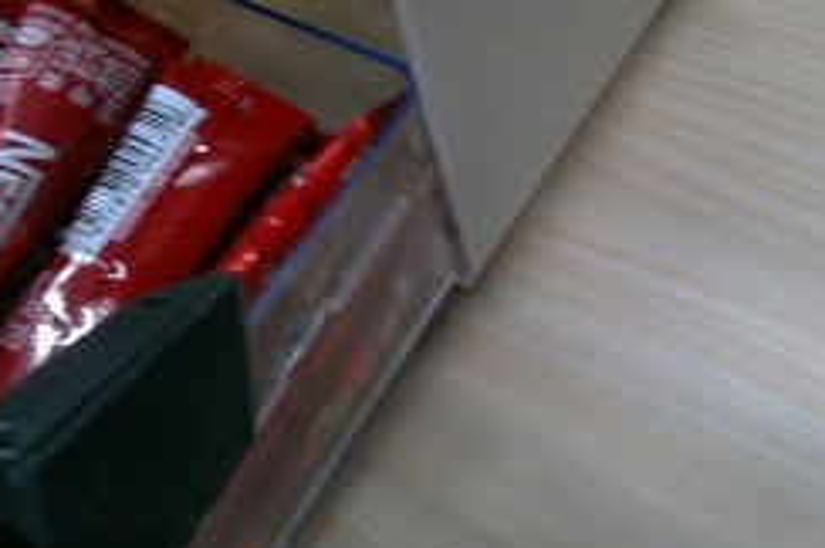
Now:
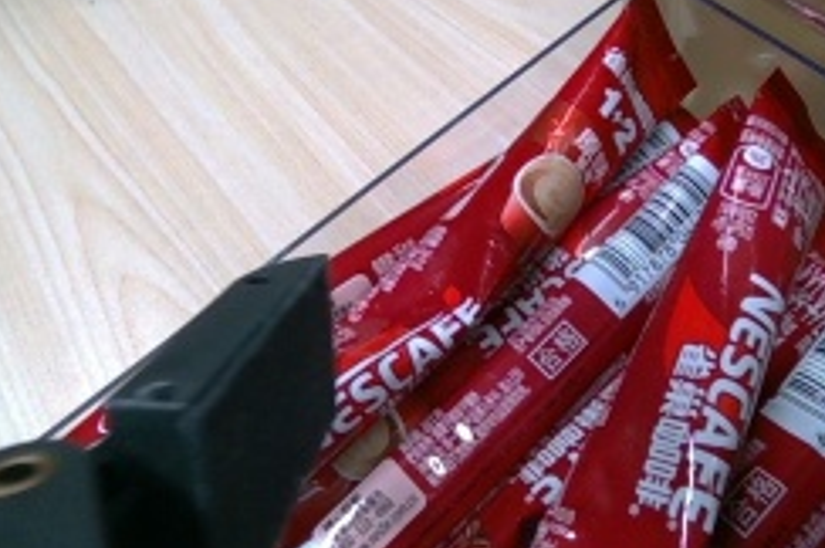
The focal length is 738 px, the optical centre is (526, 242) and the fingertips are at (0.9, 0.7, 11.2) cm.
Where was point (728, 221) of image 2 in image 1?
out of view
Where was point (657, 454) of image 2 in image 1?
out of view
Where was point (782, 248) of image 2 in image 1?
[52, 107]
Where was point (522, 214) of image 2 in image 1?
out of view
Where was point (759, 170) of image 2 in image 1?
[29, 47]
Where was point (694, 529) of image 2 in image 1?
out of view
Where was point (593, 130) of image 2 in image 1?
out of view
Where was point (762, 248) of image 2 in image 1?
[23, 110]
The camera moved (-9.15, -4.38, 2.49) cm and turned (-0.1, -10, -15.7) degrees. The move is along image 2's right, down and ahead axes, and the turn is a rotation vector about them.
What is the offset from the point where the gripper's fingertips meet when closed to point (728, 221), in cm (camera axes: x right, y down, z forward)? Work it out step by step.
Match in image 1: out of view, so can't triangulate
Estimated depth ≈ 11.6 cm
Right of the camera = (x - centre x) * depth / focal length = (728 - 526) * 11.6 / 738 = 3.2 cm
Down from the camera = (y - centre y) * depth / focal length = (221 - 242) * 11.6 / 738 = -0.3 cm
From the fingertips = (right, down, depth) - fingertips = (3.2, -0.3, 11.6) - (0.9, 0.7, 11.2) = (2.3, -1.0, 0.4) cm
Would the fingertips close on that exact spot? maybe
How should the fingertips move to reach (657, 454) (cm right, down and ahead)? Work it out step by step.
Match in image 1: out of view, so can't triangulate
Estimated depth ≈ 10.0 cm
Right of the camera = (x - centre x) * depth / focal length = (657 - 526) * 10.0 / 738 = 1.8 cm
Down from the camera = (y - centre y) * depth / focal length = (454 - 242) * 10.0 / 738 = 2.9 cm
From the fingertips = (right, down, depth) - fingertips = (1.8, 2.9, 10.0) - (0.9, 0.7, 11.2) = (0.9, 2.2, -1.2) cm
Would the fingertips close on that exact spot? maybe
